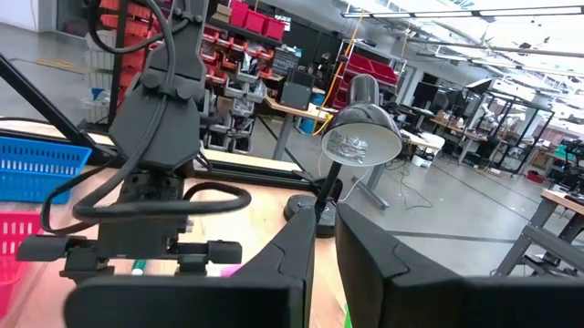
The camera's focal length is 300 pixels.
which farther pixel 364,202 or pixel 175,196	Pixel 364,202
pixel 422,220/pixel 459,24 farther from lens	Pixel 459,24
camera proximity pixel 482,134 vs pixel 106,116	Pixel 106,116
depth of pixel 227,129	2.28 metres
